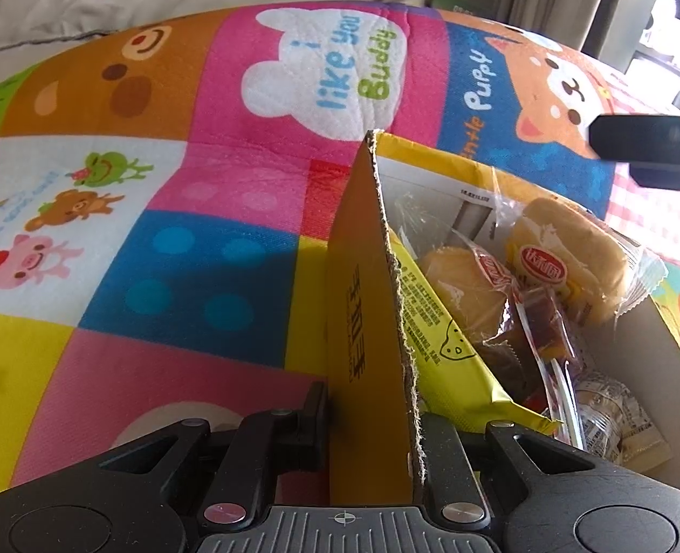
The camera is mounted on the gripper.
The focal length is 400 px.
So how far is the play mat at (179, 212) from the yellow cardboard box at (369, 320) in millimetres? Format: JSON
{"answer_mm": 165}
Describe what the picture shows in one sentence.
A black gripper straddles the side of an open cardboard box of packaged snacks, with a colorful cartoon-print fabric behind it.
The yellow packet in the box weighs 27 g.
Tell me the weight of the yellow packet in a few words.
27 g
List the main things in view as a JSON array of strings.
["cardboard box", "wrapped buns", "yellow packet", "colorful cartoon-print fabric", "black gripper"]
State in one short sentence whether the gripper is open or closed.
The gripper is partly open, with its jaws apart on either side of a cardboard wall.
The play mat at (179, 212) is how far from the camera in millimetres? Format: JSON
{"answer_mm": 231}
